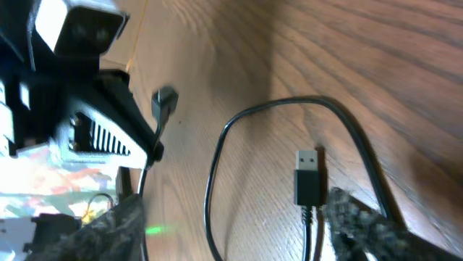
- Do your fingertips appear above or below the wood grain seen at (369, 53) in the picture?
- below
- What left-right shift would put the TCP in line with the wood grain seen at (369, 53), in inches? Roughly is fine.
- right: 3 inches
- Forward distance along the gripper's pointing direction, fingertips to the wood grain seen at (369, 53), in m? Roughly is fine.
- 0.06 metres
